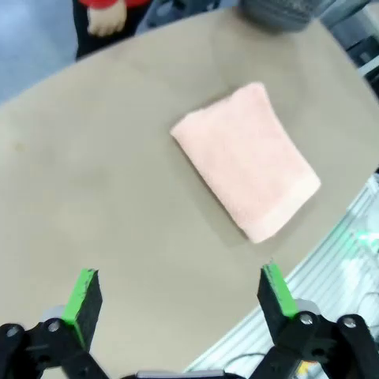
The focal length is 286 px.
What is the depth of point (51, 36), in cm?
142.2
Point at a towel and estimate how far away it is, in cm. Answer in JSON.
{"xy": [246, 158], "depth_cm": 50.1}
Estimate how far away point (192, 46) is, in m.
0.590
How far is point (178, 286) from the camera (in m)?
0.480
